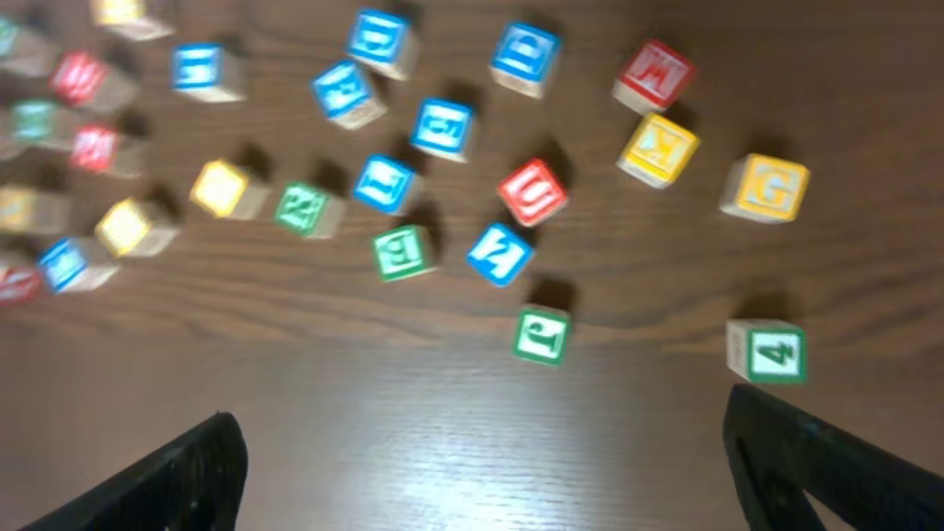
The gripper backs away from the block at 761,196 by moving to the left.
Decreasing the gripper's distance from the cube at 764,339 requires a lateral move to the right.
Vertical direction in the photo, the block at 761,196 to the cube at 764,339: down.
